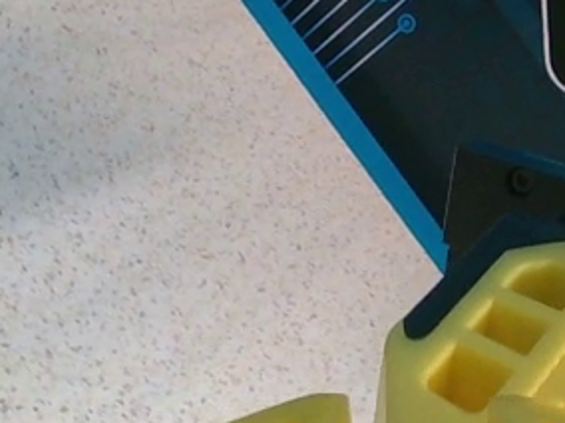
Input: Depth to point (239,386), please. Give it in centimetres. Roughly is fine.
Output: 47
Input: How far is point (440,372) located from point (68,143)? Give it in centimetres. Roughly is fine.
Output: 40
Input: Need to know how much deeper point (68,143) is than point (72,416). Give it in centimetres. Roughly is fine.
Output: 9
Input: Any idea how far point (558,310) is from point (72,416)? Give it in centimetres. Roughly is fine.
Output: 33
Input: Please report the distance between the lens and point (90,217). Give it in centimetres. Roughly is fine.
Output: 47
